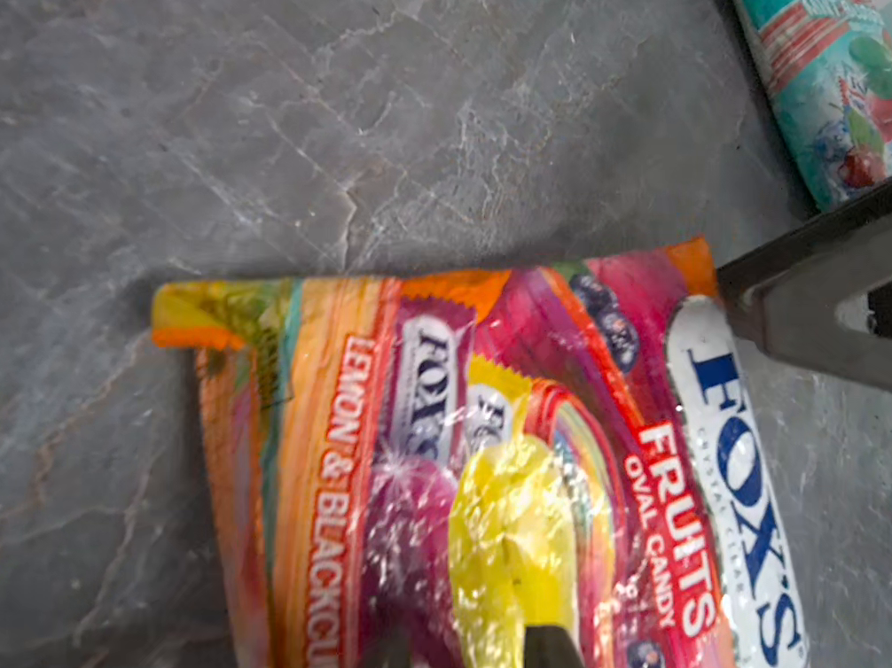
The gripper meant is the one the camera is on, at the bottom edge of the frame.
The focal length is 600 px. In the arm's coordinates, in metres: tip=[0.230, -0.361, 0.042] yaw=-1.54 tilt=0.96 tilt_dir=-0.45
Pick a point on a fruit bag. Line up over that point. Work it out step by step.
Fruit bag: pixel (520, 506)
Where the gripper would land: (447, 664)
Error right in the image ≈ 0.015 m
Error up in the image ≈ 0.025 m
Image right, in the arm's axes = (cos(yaw), sin(yaw)) = (cos(-1.54), sin(-1.54)) = (0.031, -1.000)
Image up, in the arm's axes = (-sin(yaw), cos(yaw)) = (1.000, 0.031)
Move = error right × image right + error up × image up = 0.015 × (0.031, -1.000) + 0.025 × (1.000, 0.031) = (0.025, -0.014) m
New position = tip + move = (0.230, -0.361) + (0.025, -0.014) = (0.255, -0.375) m
Length of the move = √(0.025² + (-0.014)²) = 0.029 m
Lined up before moving (within 0.02 m)? 0.029 ≥ 0.02, so no
